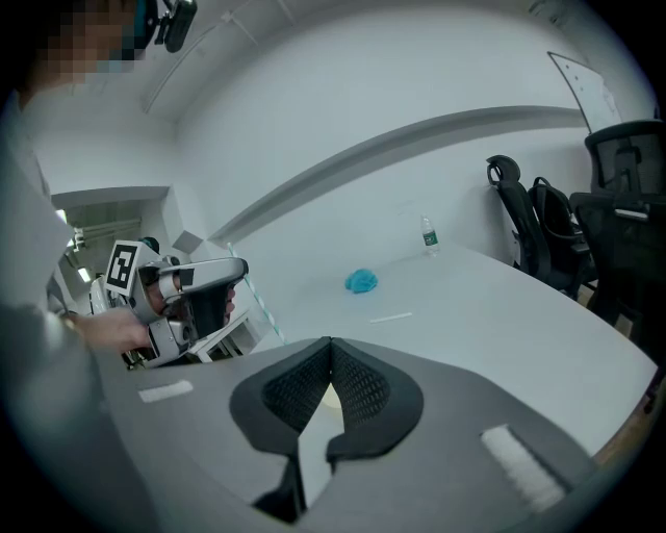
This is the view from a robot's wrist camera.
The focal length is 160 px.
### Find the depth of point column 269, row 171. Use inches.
37.9 inches

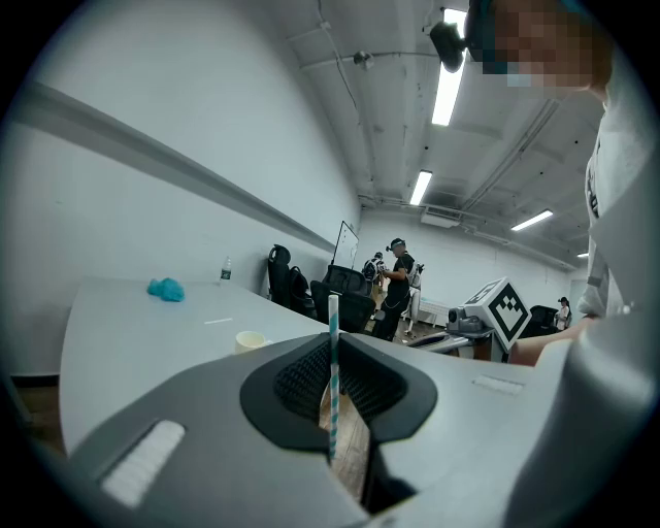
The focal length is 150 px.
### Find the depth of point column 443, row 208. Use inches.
134.9 inches

